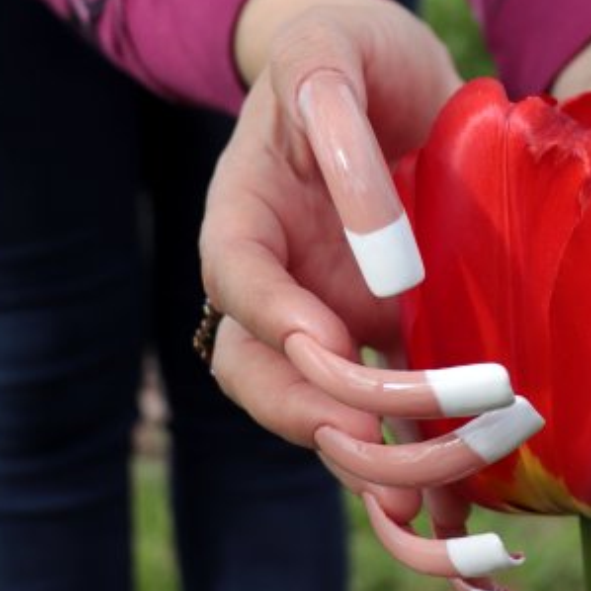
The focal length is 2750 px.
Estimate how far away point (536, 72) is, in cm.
101.3
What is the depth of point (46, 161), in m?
1.154
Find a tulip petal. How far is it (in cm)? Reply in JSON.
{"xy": [497, 236], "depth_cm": 69.8}
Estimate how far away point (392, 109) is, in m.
0.824
